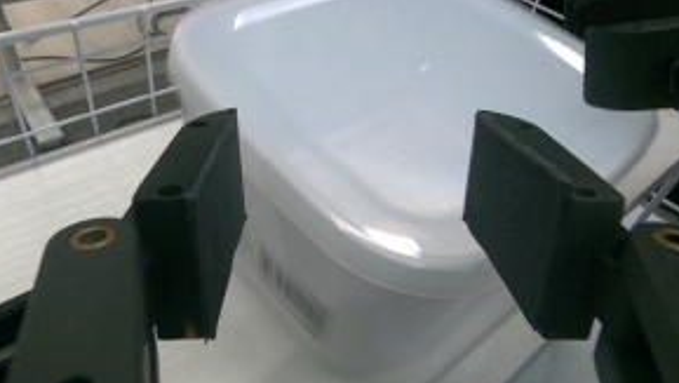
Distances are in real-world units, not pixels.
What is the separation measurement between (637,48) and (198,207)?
0.128 metres

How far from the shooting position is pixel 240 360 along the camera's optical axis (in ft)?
0.488

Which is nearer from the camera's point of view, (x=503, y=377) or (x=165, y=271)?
(x=165, y=271)

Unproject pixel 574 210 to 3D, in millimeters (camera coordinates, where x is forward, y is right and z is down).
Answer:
(79, 36, 3)

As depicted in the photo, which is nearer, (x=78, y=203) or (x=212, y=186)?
(x=212, y=186)

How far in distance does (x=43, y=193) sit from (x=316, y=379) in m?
0.122

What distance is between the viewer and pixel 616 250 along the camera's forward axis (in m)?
0.081

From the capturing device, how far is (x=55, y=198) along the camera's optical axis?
18.6 centimetres

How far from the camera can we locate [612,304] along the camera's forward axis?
3.08 inches

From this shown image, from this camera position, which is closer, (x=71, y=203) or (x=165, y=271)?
(x=165, y=271)

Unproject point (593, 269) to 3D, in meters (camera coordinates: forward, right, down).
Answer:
(0.082, 0.040, 0.012)

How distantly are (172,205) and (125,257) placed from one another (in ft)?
0.035

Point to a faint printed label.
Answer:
(292, 283)

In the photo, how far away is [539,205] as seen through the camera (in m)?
0.087

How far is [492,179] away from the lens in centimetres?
10.3

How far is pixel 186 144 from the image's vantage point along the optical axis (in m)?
0.098

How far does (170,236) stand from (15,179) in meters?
0.145

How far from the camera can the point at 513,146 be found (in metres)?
0.095

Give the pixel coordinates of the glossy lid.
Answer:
[412,69]
